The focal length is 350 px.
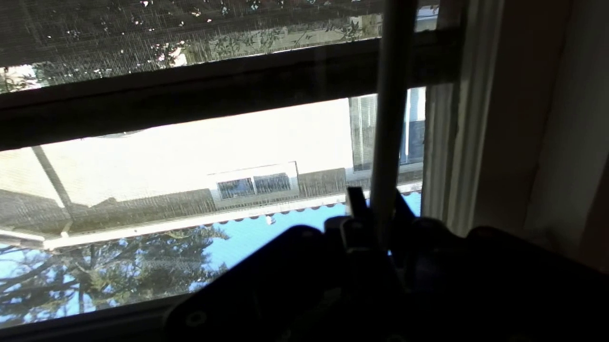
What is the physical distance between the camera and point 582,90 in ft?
0.608

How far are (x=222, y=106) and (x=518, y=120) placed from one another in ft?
0.586

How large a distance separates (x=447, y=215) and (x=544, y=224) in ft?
0.206

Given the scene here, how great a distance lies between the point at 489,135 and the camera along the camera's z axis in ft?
0.702

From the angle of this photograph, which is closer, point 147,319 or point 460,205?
point 147,319

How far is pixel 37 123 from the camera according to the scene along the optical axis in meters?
0.202

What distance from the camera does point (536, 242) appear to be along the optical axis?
8.40 inches

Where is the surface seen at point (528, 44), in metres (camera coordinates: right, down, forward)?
(0.120, -0.069, 0.189)

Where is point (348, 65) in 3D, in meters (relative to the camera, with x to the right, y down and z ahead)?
(0.025, -0.065, 0.213)

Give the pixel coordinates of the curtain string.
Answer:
[391,119]

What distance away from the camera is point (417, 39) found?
0.216 metres

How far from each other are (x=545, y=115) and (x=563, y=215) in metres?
0.062

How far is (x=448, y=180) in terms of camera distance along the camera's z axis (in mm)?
261

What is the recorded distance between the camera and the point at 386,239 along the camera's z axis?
0.145 m

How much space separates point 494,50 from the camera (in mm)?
191

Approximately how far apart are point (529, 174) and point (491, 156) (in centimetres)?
3.1
